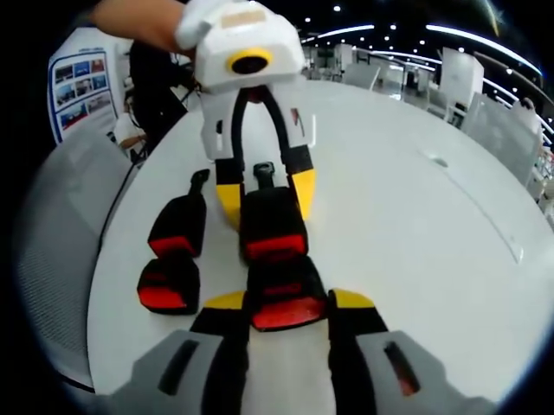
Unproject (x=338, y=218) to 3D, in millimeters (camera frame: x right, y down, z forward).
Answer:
(57, 6, 180)

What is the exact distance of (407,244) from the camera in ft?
0.491

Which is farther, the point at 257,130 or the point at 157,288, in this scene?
the point at 257,130

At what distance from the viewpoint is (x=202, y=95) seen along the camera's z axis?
0.114 m

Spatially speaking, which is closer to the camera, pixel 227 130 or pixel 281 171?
pixel 227 130

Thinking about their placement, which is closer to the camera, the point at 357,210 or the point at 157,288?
the point at 157,288

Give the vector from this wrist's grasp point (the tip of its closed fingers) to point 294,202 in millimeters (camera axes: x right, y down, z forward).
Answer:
(6, -70, 33)

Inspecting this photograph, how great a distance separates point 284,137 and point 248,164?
0.136 metres

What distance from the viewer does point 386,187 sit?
0.693 feet

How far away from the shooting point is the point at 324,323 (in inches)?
4.35

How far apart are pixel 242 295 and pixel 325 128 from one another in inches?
14.41

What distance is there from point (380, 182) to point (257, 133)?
26.3 centimetres

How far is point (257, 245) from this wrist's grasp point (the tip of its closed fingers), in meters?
0.044

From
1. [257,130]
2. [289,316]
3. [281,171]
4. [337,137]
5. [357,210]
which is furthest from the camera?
[257,130]

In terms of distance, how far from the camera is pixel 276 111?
133mm

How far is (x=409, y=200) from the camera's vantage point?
19.2cm

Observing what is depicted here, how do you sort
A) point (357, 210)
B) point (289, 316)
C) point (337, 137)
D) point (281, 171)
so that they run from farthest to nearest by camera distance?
point (337, 137) → point (281, 171) → point (357, 210) → point (289, 316)

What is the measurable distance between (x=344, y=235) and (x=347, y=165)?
130mm

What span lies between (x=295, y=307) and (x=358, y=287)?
2.38 inches

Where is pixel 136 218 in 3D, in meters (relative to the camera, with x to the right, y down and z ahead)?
(-0.212, 0.009, 0.202)

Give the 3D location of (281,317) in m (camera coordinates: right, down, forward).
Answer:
(-0.001, 0.063, 0.097)

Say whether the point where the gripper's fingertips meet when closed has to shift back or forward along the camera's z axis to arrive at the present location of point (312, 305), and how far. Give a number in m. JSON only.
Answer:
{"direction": "back", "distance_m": 0.026}

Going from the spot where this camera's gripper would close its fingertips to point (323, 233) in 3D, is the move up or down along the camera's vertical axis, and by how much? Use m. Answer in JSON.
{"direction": "up", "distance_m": 0.042}

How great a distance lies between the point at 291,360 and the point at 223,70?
187 mm

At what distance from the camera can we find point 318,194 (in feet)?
0.685

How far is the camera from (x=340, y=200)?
0.656ft

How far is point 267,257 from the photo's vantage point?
0.436 ft
